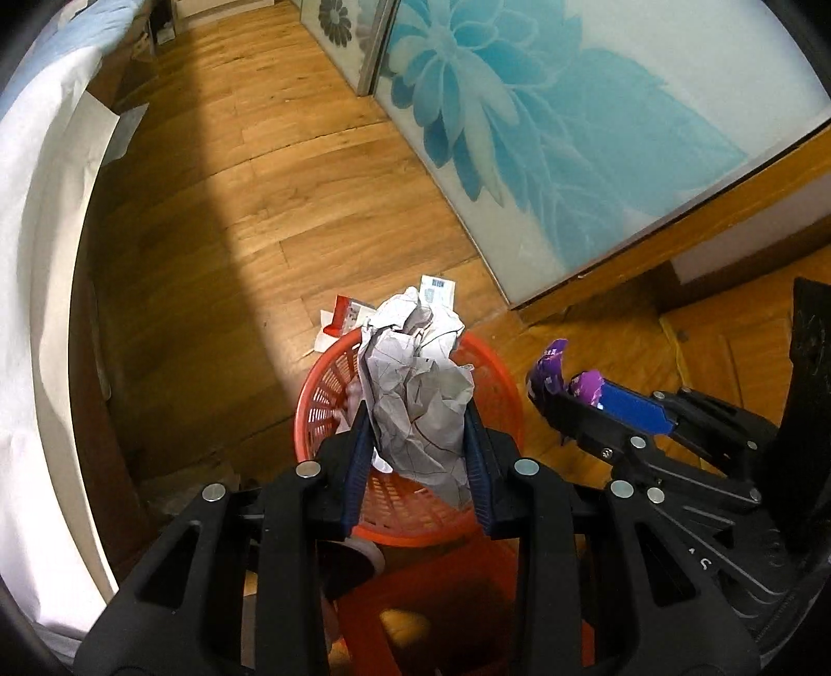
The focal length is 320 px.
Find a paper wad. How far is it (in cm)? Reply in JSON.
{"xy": [416, 393], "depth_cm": 11.8}
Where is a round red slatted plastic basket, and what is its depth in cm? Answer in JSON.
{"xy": [399, 512], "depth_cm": 41.3}
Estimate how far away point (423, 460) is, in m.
0.111
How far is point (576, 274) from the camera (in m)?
0.524
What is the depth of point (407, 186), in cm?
73.9
